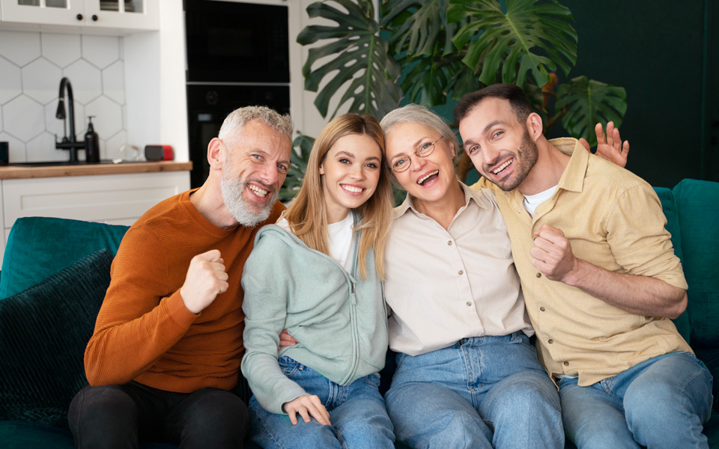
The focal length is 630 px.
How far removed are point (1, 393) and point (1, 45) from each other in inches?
120

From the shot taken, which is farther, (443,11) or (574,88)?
(443,11)

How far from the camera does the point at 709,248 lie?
213 cm

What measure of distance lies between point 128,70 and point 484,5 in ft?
9.11

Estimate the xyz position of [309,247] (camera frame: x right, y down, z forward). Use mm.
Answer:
(-139, 64, 1758)

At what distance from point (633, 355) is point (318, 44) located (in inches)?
139

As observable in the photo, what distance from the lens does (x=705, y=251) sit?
7.00ft

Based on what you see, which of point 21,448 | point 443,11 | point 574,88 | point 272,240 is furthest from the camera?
point 443,11

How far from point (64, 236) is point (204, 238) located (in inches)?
21.7

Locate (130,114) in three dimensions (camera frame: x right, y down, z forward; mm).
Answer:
(-1568, -757, 4309)

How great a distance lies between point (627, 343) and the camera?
68.3 inches

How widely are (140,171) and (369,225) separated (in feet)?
7.66

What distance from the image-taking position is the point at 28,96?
12.9ft

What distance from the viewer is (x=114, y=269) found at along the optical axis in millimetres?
1611

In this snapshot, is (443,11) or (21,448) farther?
(443,11)

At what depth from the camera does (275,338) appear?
169cm

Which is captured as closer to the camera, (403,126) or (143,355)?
(143,355)

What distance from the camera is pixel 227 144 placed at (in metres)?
1.77

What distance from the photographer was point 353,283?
178 cm

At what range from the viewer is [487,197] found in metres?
1.95

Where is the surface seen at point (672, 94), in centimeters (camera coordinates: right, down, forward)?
(235, -98, 472)

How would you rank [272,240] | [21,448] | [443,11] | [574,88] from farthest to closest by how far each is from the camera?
1. [443,11]
2. [574,88]
3. [272,240]
4. [21,448]

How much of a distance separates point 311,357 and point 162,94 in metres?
2.91
